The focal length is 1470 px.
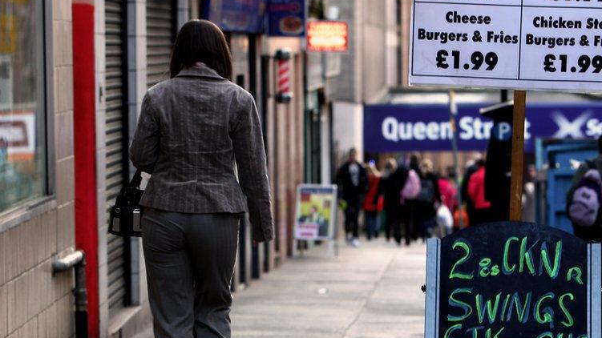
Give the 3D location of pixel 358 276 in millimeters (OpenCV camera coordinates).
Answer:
(725, 1353, 18488)

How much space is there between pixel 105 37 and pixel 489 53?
5.56m

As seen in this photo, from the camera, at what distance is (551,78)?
241 inches

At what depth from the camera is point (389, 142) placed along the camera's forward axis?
127 feet

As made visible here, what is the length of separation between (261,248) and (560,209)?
559cm

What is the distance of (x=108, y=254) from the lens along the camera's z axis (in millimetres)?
11376

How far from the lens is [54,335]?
346 inches

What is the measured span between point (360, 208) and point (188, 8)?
1448 centimetres

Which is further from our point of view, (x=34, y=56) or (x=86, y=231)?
(x=86, y=231)

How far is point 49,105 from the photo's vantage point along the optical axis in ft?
28.5

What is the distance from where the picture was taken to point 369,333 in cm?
1145

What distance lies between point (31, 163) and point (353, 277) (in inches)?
409

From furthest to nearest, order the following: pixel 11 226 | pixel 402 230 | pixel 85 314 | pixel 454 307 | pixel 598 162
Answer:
pixel 402 230 > pixel 598 162 > pixel 85 314 > pixel 11 226 > pixel 454 307

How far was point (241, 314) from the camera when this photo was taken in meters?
13.5

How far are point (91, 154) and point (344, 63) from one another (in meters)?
28.9

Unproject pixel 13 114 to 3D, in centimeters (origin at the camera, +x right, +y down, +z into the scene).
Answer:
(-155, -29, 793)

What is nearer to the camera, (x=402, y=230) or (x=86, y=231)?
(x=86, y=231)

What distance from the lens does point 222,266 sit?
6228 millimetres

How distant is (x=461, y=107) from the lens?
37047 millimetres

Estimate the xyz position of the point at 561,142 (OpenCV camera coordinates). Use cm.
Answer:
(304, -31, 1714)

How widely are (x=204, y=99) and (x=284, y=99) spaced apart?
15.2m

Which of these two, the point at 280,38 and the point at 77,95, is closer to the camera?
the point at 77,95

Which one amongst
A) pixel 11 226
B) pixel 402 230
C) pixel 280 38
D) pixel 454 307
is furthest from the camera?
pixel 402 230
